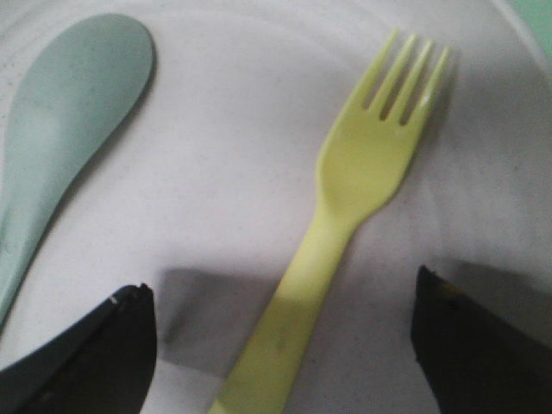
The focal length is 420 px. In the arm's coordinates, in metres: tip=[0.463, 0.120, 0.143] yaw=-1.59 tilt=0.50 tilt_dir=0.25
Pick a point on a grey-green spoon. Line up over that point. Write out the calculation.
Grey-green spoon: at (89, 77)
Where the gripper would land: (288, 308)
Error right in the picture ≈ -0.064 m
Error up in the picture ≈ 0.075 m
Picture right, in the arm's axes = (cos(yaw), sin(yaw)) = (cos(-1.59), sin(-1.59)) = (-0.019, -1.000)
Picture up, in the arm's axes = (-sin(yaw), cos(yaw)) = (1.000, -0.019)
Move = error right × picture right + error up × picture up = -0.064 × (-0.019, -1.000) + 0.075 × (1.000, -0.019) = (0.076, 0.063) m
Target = tip + move = (0.463, 0.120) + (0.076, 0.063) = (0.539, 0.183) m
Distance to move = √(0.076² + 0.063²) = 0.099 m
Already lined up (within 0.02 m)? 0.099 ≥ 0.02, so no
